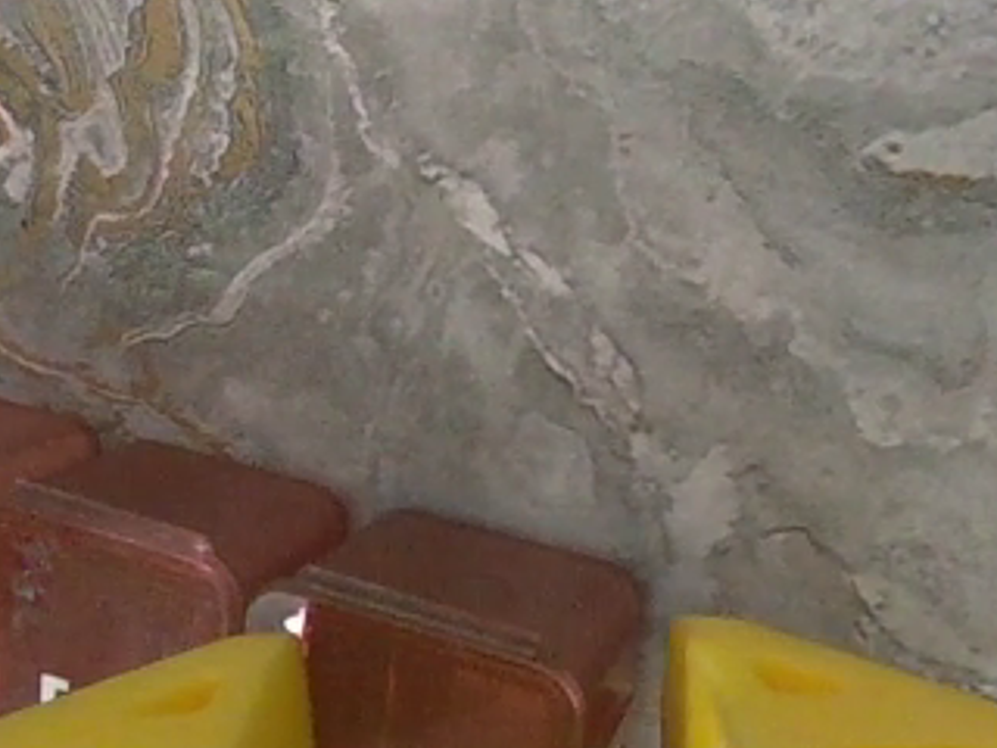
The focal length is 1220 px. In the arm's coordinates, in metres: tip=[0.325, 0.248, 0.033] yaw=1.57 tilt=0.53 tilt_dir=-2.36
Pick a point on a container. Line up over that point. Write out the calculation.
Container: pixel (465, 649)
Spot straight below the gripper: (488, 683)
Error right in the picture ≈ 0.000 m
Error up in the picture ≈ 0.004 m
Picture right, in the arm's axes = (cos(yaw), sin(yaw)) = (cos(1.57), sin(1.57)) = (0.001, 1.000)
Picture up, in the arm's axes = (-sin(yaw), cos(yaw)) = (-1.000, 0.001)
Move = error right · picture right + error up · picture up = 0.000 · (0.001, 1.000) + 0.004 · (-1.000, 0.001) = (-0.004, 0.000) m
New position = tip + move = (0.325, 0.248) + (-0.004, 0.000) = (0.321, 0.248) m
Length of the move = √((-0.004)² + 0.000²) = 0.004 m
Lined up to begin with (within 0.02 m)? 0.004 < 0.02, so yes
